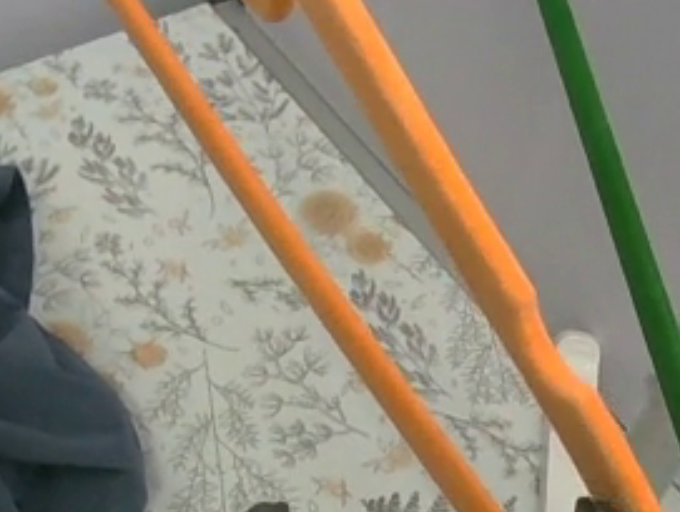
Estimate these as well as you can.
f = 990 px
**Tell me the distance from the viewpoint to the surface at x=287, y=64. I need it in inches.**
31.9 inches.

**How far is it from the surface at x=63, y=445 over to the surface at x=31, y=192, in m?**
0.232 meters.

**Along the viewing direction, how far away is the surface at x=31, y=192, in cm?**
69.8 centimeters.

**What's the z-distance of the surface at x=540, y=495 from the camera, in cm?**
55.6 centimeters.

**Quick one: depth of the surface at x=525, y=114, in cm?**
58.7 centimeters.

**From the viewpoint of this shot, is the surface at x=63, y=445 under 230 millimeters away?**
No.

